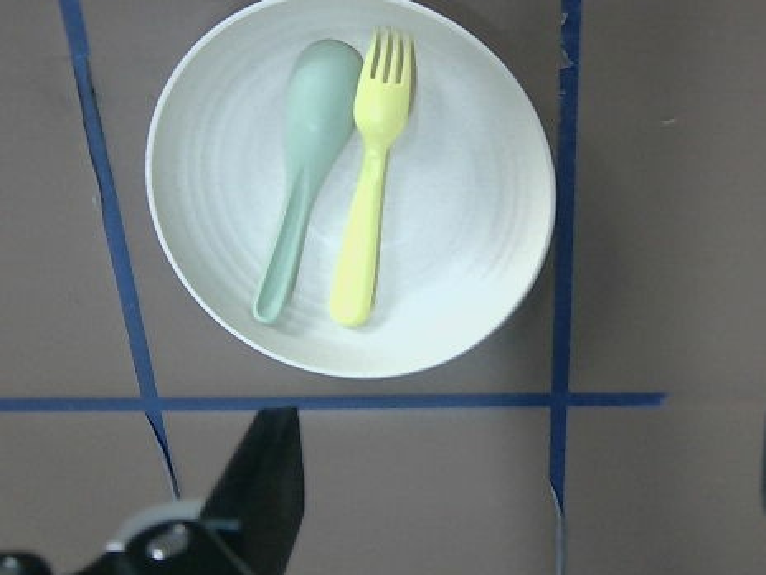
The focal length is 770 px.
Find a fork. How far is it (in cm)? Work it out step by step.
Location: (380, 109)
Edge pixels: (341, 322), (396, 30)
Size in the image = √((396 − 341)² + (322 − 30)²) = 297 px
True size ≈ 15.5 cm
Distance = focal length × true size / size in the image = 770 × 15.5 / 297 = 40.2 cm
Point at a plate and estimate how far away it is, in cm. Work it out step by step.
Location: (468, 222)
Edge pixels: (147, 183), (553, 183)
Size in the image = 553 − 147 = 406 px
True size ≈ 19.5 cm
Distance = focal length × true size / size in the image = 770 × 19.5 / 406 = 37.0 cm
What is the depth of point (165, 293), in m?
0.42
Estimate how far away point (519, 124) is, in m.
0.37
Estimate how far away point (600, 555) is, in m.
0.50
